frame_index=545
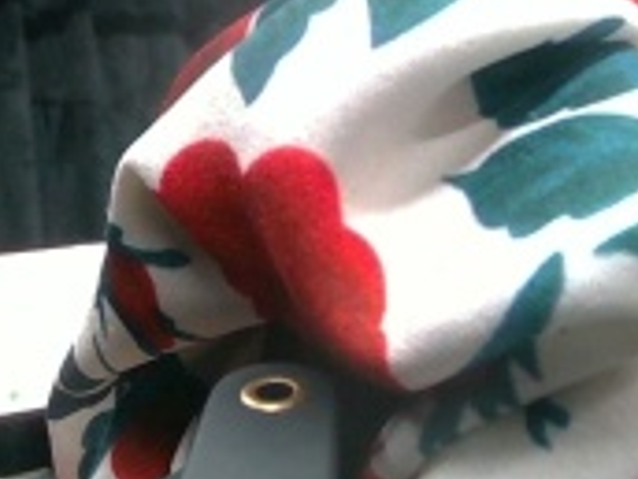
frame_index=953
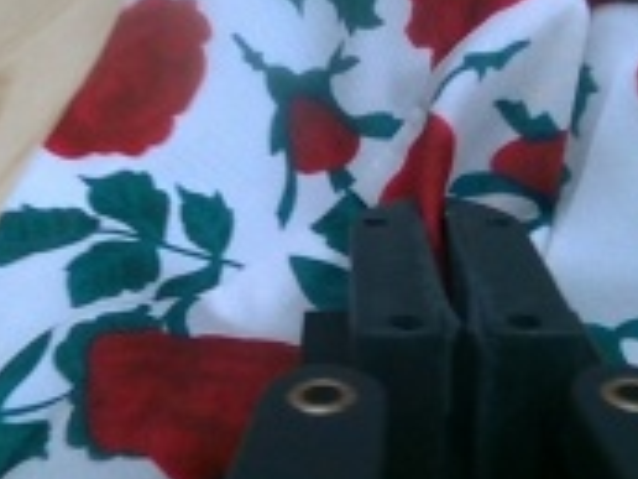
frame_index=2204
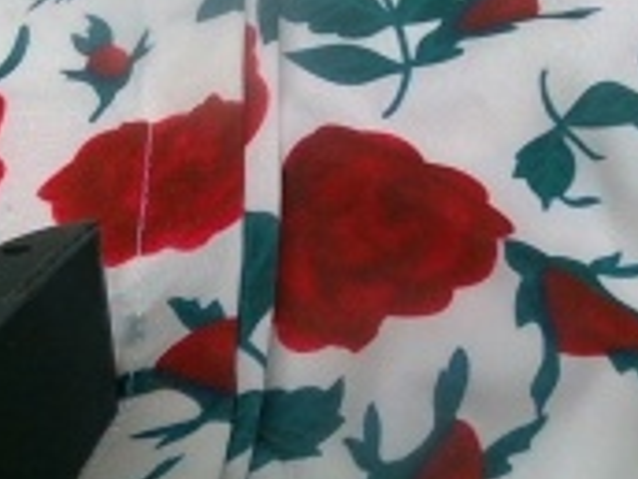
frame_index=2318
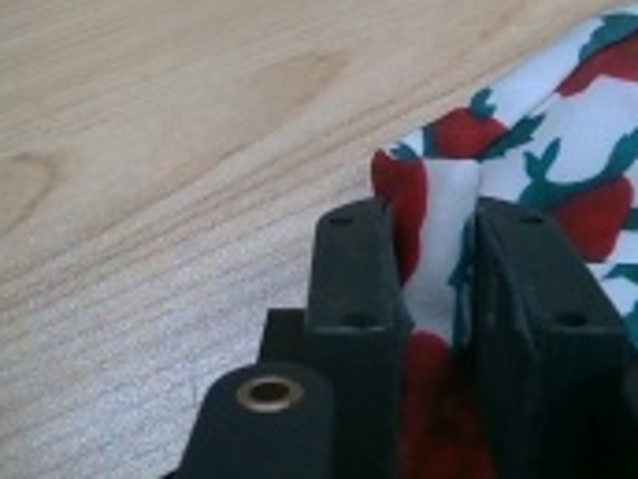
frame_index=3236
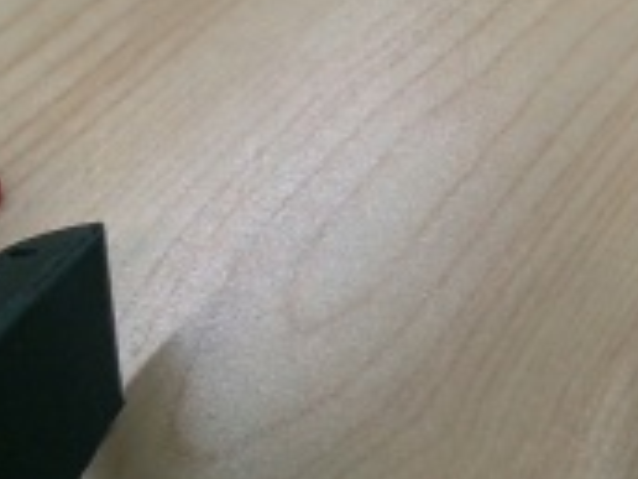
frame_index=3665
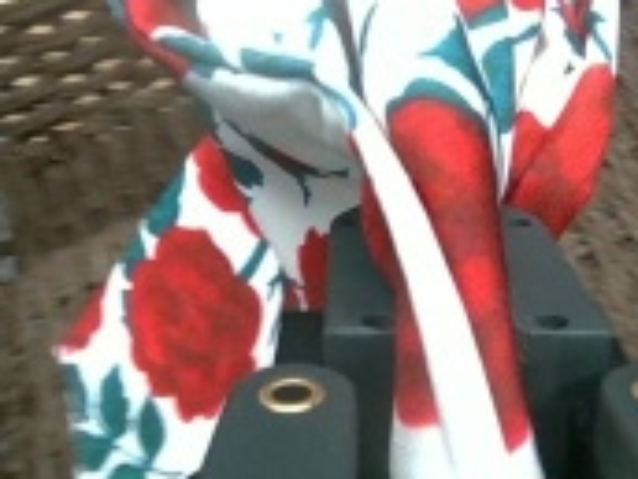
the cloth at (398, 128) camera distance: 0.087 metres
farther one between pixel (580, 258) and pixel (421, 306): pixel (580, 258)
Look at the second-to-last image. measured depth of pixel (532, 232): 0.112 metres
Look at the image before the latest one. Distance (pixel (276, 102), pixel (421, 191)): 0.027 metres
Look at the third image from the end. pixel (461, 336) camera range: 0.095 metres
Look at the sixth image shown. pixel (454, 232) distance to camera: 0.082 metres
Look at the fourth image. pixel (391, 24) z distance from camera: 0.142 metres
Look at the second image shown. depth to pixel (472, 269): 0.087 metres
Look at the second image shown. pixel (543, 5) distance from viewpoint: 0.109 metres
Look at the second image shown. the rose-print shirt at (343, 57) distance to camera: 0.133 metres
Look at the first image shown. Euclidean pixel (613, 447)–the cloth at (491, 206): 0.023 metres
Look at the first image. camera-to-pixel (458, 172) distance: 0.075 metres
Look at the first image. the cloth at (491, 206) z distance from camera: 0.071 metres
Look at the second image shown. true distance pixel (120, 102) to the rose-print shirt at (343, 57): 0.037 metres
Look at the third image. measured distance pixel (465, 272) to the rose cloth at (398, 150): 0.023 metres
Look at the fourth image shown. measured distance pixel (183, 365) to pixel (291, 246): 0.023 metres
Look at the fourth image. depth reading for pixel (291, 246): 0.122 metres
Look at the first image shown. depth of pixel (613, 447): 0.066 metres
